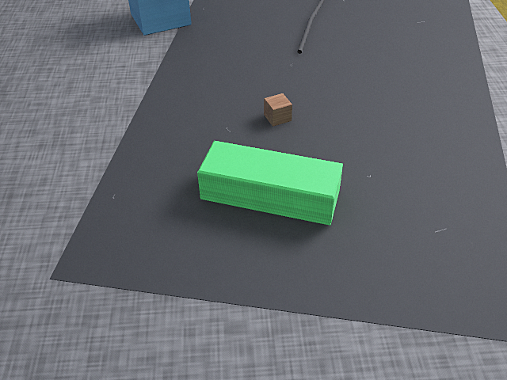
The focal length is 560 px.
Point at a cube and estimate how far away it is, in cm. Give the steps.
Position in the image: (277, 109)
Edge pixels: (264, 113), (291, 105)
Size in the image = √((291 − 264)² + (113 − 105)²) = 28 px
True size ≈ 2.9 cm
Distance from the camera = focal length × true size / size in the image = 560 × 2.9 / 28 = 58.0 cm
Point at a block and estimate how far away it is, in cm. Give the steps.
Position in the image: (270, 181)
Edge pixels: (201, 167), (337, 194)
Size in the image = √((337 − 201)² + (194 − 167)²) = 139 px
True size ≈ 11.2 cm
Distance from the camera = focal length × true size / size in the image = 560 × 11.2 / 139 = 45.1 cm
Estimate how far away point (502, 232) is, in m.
0.44
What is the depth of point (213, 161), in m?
0.46
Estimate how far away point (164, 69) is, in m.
0.62
